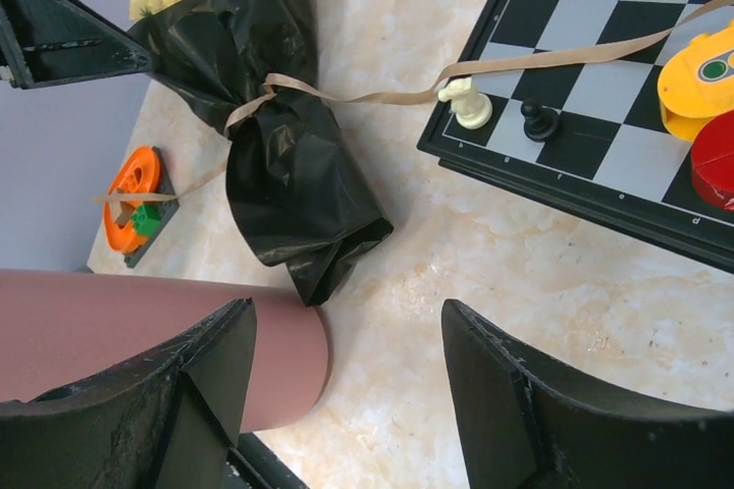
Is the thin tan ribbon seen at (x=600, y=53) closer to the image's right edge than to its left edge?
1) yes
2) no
1
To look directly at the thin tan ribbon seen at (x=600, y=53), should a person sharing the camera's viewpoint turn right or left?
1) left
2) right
2
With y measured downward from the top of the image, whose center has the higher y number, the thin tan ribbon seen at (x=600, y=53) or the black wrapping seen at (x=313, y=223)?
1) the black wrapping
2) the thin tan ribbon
1
